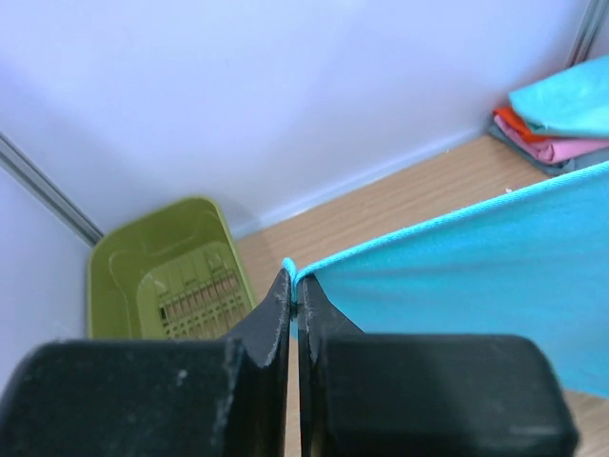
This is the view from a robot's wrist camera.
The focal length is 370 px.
In this image, the depth of the spot at pixel [110, 239] is roughly 751 mm.
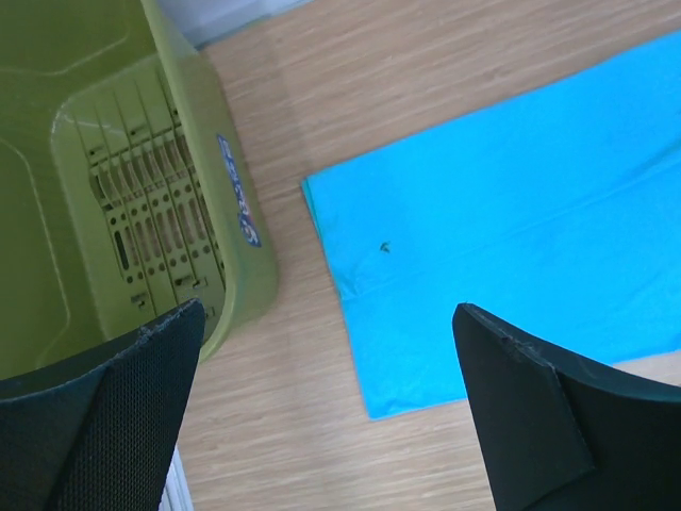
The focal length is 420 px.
In this image, the depth of the spot at pixel [346, 212] is roughly 469 mm.
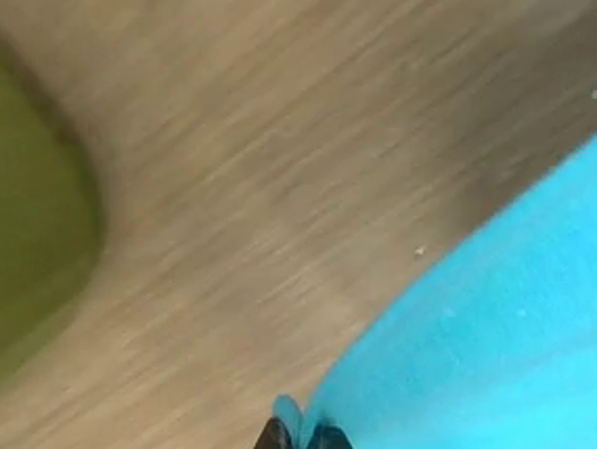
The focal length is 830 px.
In this image, the depth of the spot at pixel [350, 215] is roughly 311 mm.
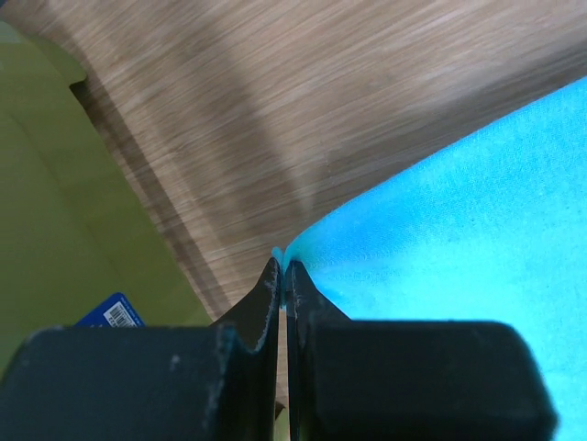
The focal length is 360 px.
In this image, the depth of the spot at pixel [116, 249] is roughly 167 mm.
